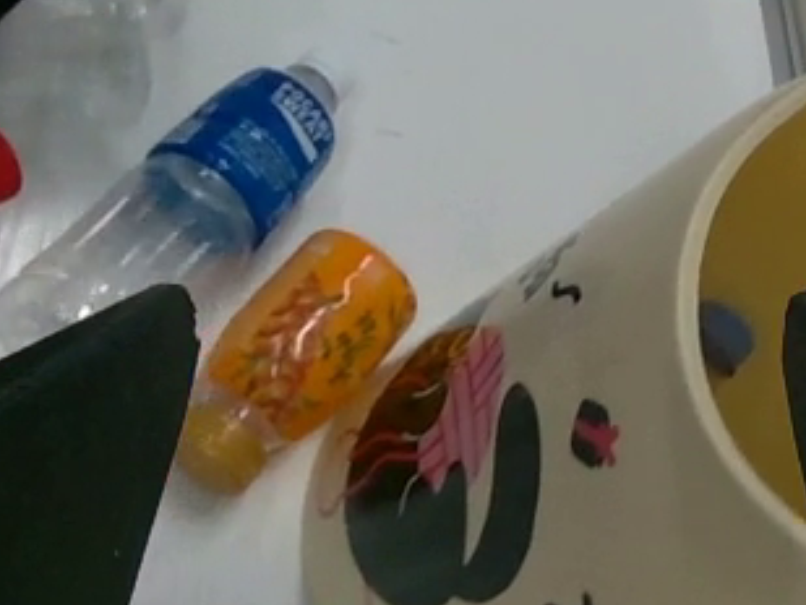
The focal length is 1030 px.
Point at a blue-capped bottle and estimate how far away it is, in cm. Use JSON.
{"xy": [183, 217], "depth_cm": 46.4}
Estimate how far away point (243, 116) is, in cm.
45.9
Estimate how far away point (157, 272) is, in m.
0.461
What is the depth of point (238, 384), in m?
0.414
